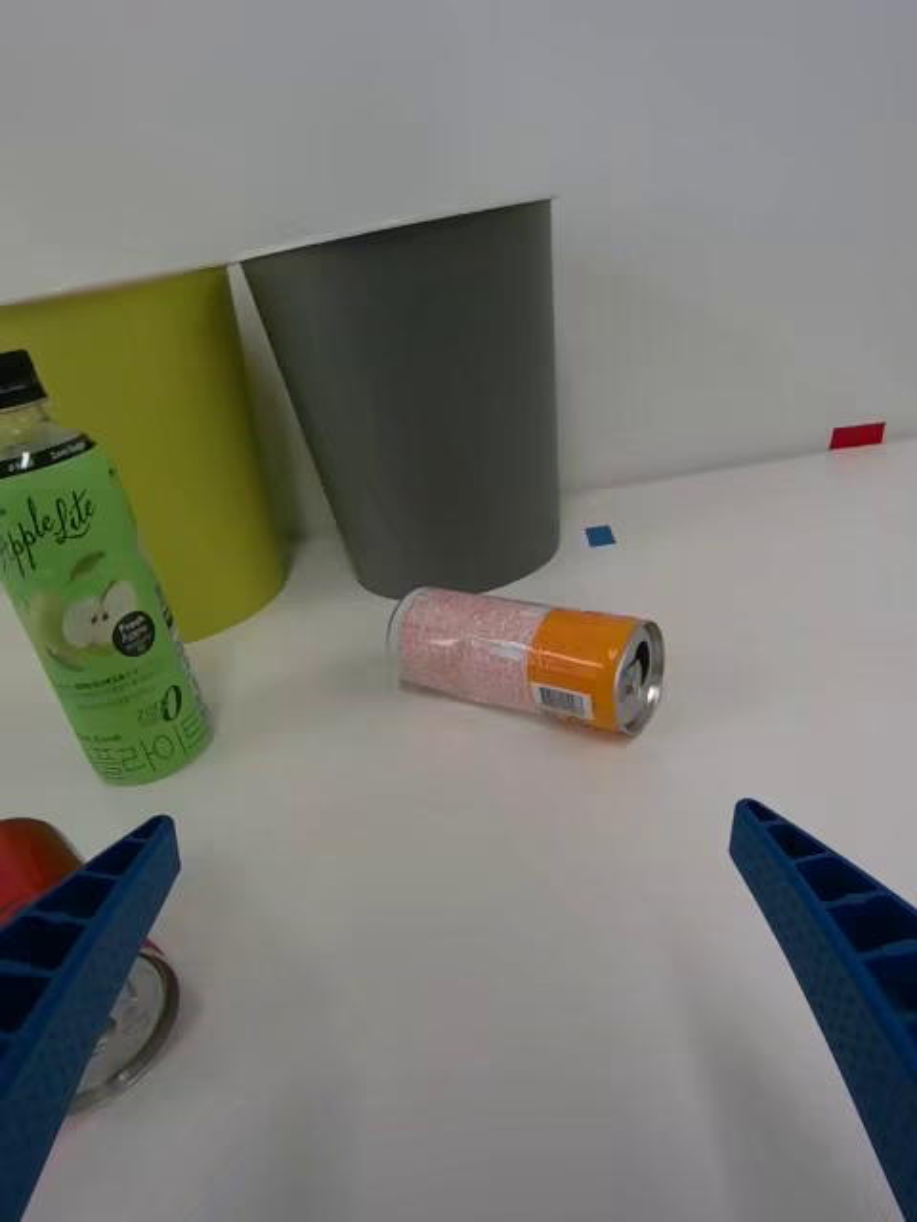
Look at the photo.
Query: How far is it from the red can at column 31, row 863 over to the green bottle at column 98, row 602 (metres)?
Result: 0.117 m.
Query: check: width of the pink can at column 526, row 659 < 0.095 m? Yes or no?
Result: Yes.
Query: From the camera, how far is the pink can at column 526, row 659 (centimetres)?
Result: 34.8 cm.
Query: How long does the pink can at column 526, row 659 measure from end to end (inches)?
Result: 5.5 in.
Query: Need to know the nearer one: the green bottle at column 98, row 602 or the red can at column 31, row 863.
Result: The red can.
